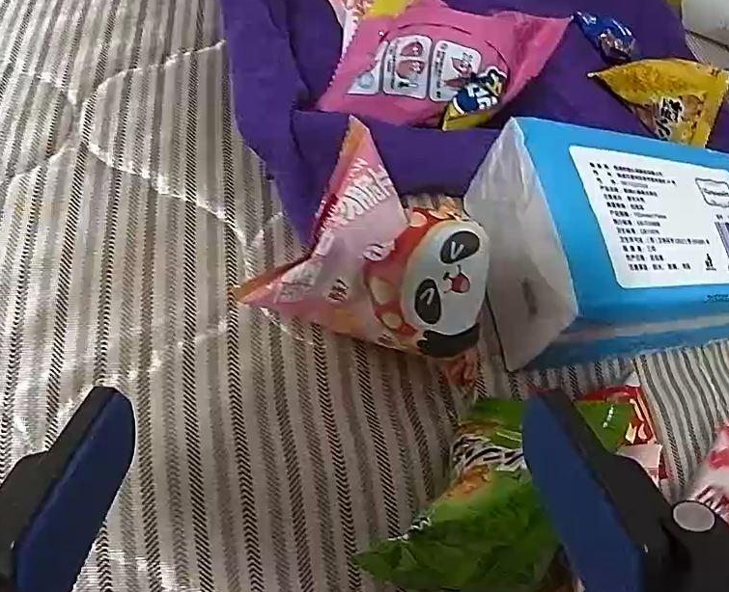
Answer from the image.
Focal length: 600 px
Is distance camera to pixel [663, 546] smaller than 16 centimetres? Yes
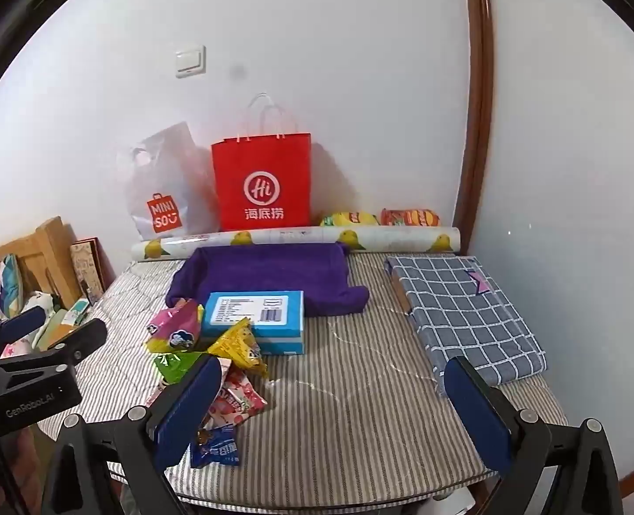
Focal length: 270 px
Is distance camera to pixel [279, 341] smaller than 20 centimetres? No
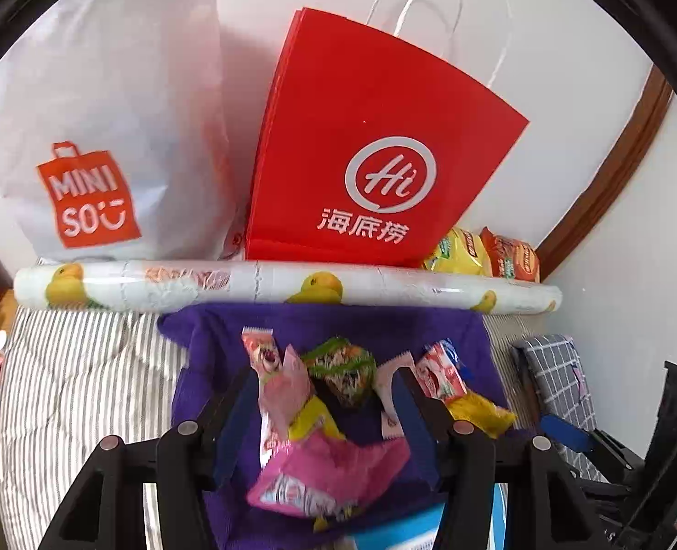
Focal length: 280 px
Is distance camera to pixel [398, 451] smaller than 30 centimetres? Yes
